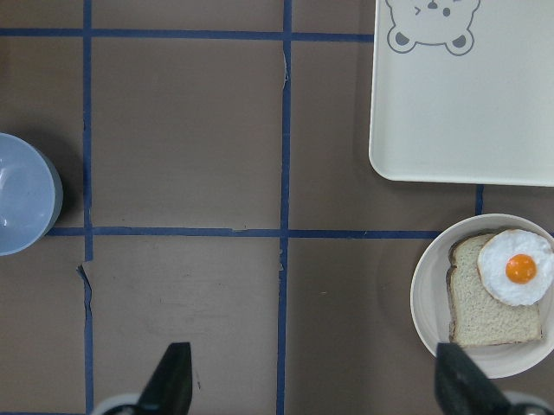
**Give the lateral move that would center the gripper on the bread. Report lengths in cm.**
I'd say 23.0 centimetres right.

**Camera frame question: should the TCP go up or down to point at the plate located at (503, 360)?**
Down.

**My fingers vs the fried egg: how far apart, left to right (cm)?**
Probably 26.3 centimetres right.

**L/R offset to the plate located at (503, 360) from the tips (cm)?**
Just about 25.8 centimetres right.

**How far in the gripper's pointing direction does the bread lie beyond the fingertips (cm)?**
Still 31.1 centimetres.

